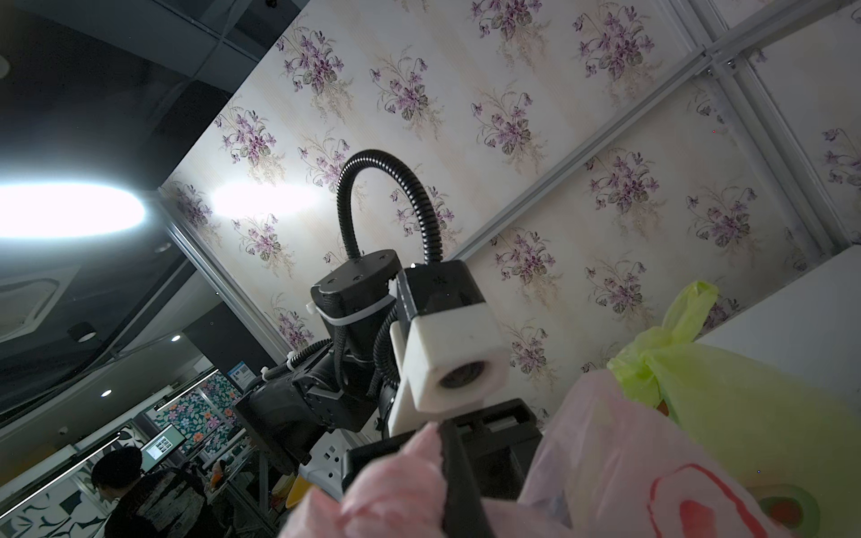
> After going 8 centimeters forward, am I still short of the yellow-green bag at pixel (776,430)?
Yes.
> Does the yellow-green bag at pixel (776,430) appear on the right-hand side relative to the gripper?
Yes.
